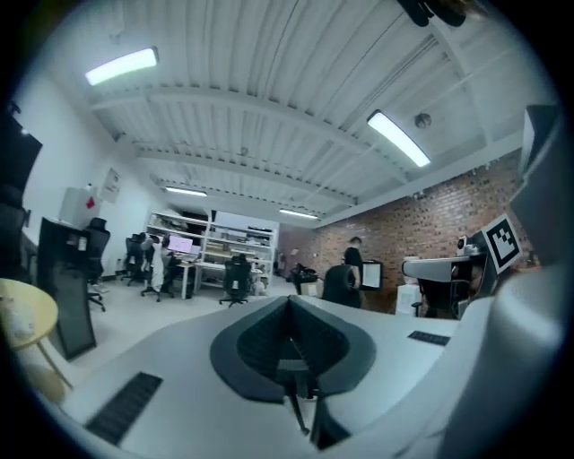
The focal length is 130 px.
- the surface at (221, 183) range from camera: 17.1 feet
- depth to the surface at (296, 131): 8.6 feet
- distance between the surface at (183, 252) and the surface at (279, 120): 19.1 feet
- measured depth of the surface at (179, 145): 10.0 feet
